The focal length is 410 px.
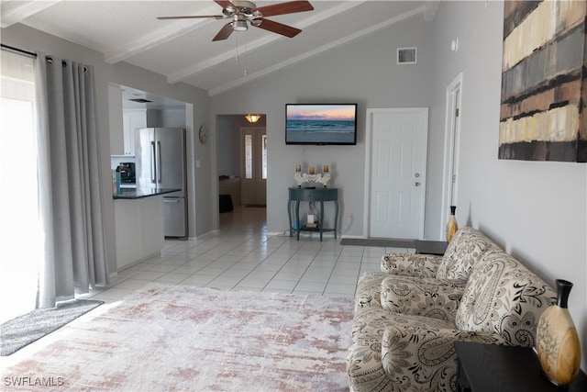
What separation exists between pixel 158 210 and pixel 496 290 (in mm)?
4567

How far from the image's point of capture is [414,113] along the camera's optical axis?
6.25 metres

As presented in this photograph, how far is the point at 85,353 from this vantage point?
269 centimetres

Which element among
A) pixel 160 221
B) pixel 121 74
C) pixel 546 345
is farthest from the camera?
pixel 160 221

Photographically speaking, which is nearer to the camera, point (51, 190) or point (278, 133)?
point (51, 190)

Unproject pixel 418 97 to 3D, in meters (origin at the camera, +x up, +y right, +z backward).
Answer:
(1.49, 1.90, -6.18)

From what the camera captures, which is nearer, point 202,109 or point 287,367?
point 287,367

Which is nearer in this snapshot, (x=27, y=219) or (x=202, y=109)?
(x=27, y=219)

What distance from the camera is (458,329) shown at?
196cm

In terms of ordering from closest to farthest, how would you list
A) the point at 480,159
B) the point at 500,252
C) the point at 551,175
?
1. the point at 551,175
2. the point at 500,252
3. the point at 480,159

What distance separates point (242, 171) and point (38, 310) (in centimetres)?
764

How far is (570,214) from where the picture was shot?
1533 mm

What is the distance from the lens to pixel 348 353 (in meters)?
1.83

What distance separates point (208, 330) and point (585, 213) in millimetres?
2518

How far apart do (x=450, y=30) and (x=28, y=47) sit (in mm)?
4070

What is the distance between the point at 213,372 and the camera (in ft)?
8.09

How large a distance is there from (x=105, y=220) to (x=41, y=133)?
1.21m

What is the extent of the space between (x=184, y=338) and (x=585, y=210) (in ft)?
8.31

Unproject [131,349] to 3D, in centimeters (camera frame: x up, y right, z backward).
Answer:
(-104, -109, -275)

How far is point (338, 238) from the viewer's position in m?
6.62

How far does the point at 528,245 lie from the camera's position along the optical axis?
1.98 m

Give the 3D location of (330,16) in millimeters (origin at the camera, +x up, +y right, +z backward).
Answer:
(2180, 453, -4965)

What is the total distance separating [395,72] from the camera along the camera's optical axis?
623 cm
